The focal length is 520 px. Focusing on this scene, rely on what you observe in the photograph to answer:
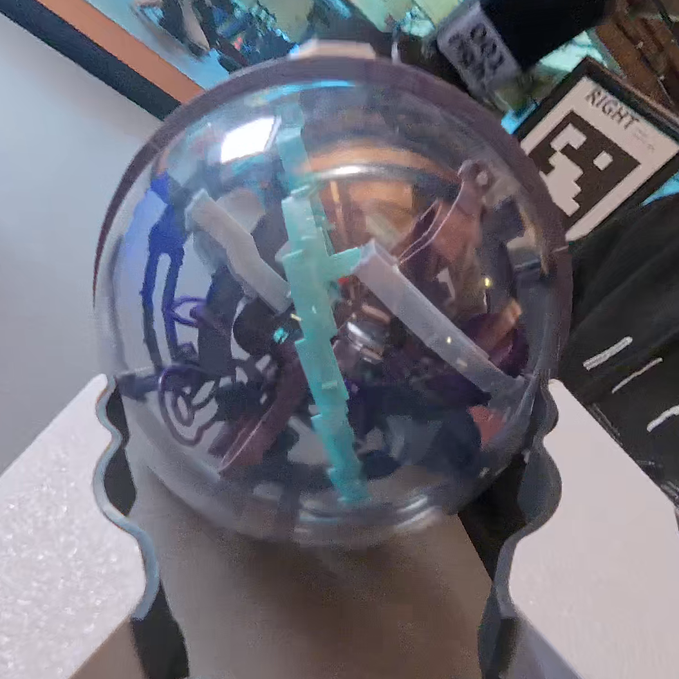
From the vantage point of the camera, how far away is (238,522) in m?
0.133

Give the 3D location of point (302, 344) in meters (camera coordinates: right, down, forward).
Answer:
(-0.009, 0.002, 0.120)

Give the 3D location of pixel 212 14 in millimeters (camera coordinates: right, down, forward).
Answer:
(-263, -638, 1157)

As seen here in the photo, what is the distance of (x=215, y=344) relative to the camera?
0.127m

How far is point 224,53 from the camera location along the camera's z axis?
1.546m

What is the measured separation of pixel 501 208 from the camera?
13.6 centimetres

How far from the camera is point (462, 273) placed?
0.131 m

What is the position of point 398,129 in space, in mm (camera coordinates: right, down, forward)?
(13, -48, 134)

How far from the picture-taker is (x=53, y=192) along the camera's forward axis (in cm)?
35.5

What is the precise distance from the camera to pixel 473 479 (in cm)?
13.7

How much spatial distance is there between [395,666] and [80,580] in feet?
0.579

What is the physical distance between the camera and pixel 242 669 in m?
0.155

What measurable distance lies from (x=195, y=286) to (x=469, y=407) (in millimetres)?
75

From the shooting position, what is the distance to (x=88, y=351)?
0.242 m

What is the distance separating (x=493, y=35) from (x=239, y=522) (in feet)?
0.870
